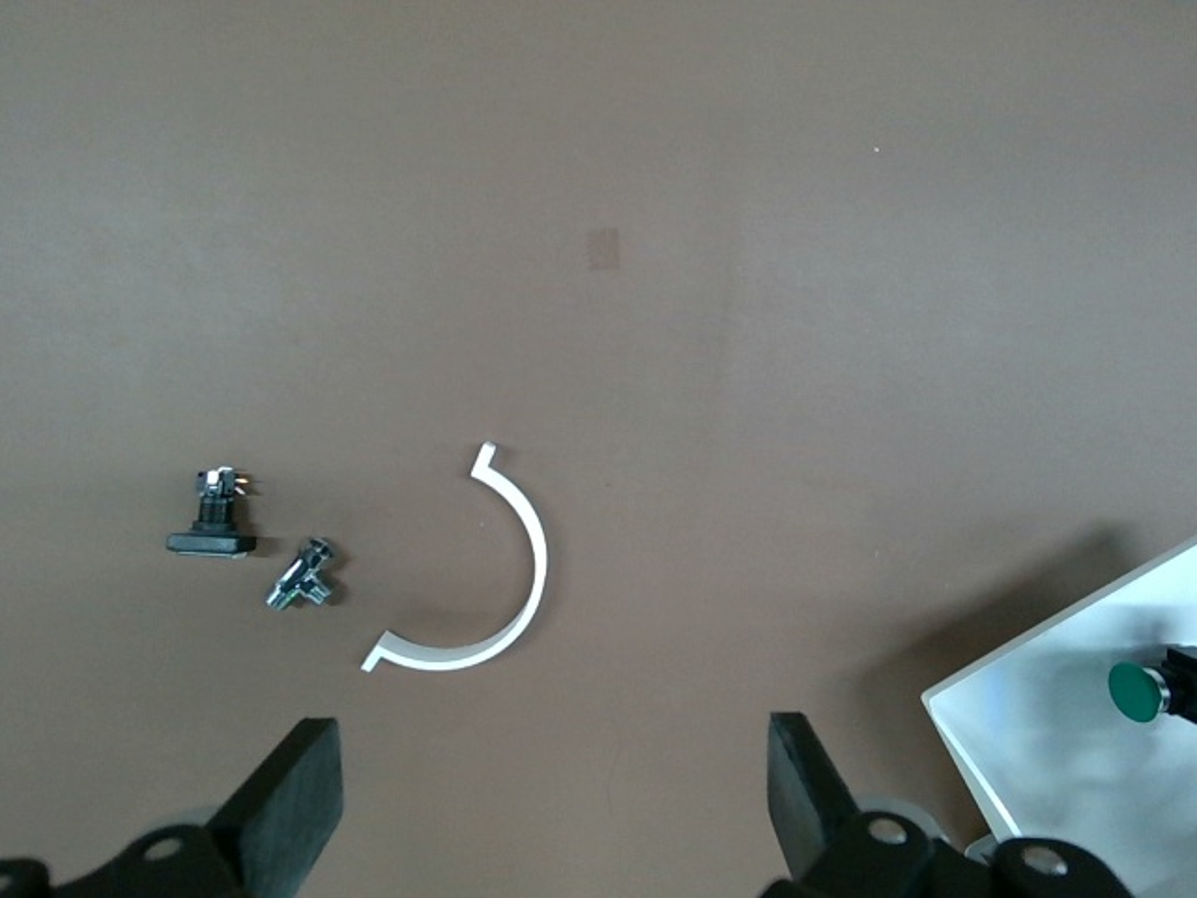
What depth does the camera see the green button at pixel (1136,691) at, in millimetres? The depth is 491 millimetres.
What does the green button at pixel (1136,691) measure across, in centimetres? 3.3 centimetres wide.
